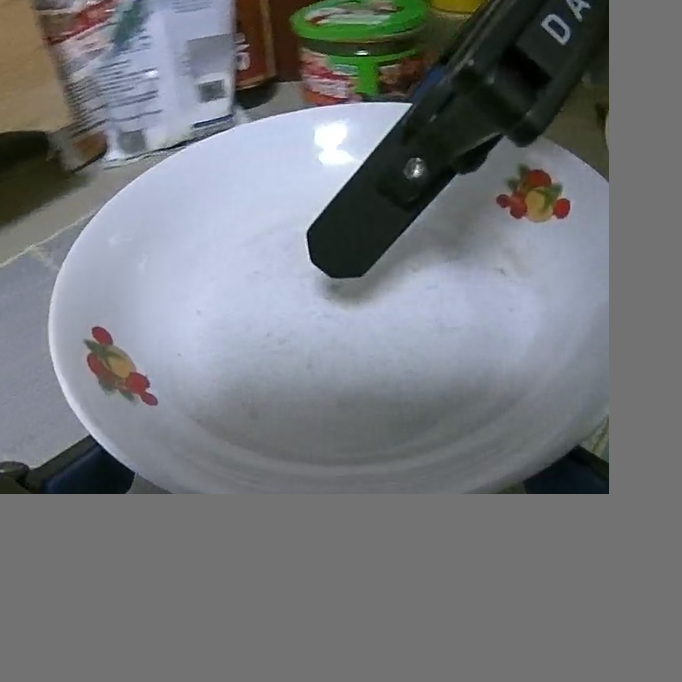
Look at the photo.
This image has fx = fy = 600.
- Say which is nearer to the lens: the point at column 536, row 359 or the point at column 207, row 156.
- the point at column 536, row 359
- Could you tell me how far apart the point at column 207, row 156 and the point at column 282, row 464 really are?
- 122 mm
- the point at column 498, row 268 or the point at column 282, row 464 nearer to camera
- the point at column 282, row 464
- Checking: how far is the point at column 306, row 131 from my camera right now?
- 229 mm
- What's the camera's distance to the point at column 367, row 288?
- 187 mm
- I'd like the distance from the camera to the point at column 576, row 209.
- 165 mm
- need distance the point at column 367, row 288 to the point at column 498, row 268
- 43 mm
